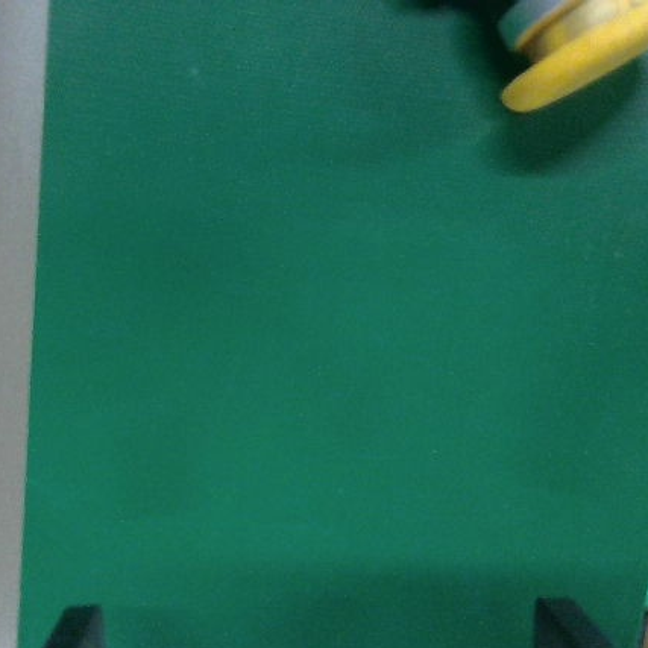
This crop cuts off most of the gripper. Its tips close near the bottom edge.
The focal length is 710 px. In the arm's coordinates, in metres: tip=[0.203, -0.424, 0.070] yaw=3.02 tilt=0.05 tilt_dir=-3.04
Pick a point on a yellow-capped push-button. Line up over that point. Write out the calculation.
Yellow-capped push-button: pixel (574, 41)
Going straight down, the gripper lands at: (310, 602)
Error right in the image ≈ 0.047 m
Error up in the image ≈ 0.119 m
Image right, in the arm's axes = (cos(yaw), sin(yaw)) = (cos(3.02), sin(3.02)) = (-0.993, 0.121)
Image up, in the arm's axes = (-sin(yaw), cos(yaw)) = (-0.121, -0.993)
Move = error right × image right + error up × image up = 0.047 × (-0.993, 0.121) + 0.119 × (-0.121, -0.993) = (-0.061, -0.112) m
Goal = tip + move = (0.203, -0.424) + (-0.061, -0.112) = (0.142, -0.536) m
Distance to move = √((-0.061)² + (-0.112)²) = 0.128 m
Lined up to begin with (within 0.02 m)? 0.128 ≥ 0.02, so no
